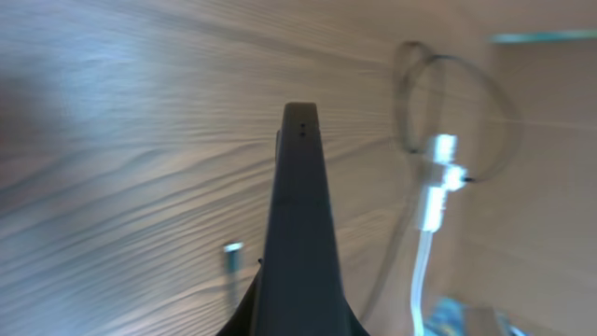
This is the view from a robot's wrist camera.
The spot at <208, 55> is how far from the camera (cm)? approx. 22.3cm
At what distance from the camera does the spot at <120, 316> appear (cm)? approx. 21.0cm
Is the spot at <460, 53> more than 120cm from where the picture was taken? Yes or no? no
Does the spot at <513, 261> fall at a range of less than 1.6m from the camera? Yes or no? yes
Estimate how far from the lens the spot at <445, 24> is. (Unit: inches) approx. 22.0in
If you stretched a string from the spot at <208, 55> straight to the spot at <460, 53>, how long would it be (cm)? approx. 62.1cm
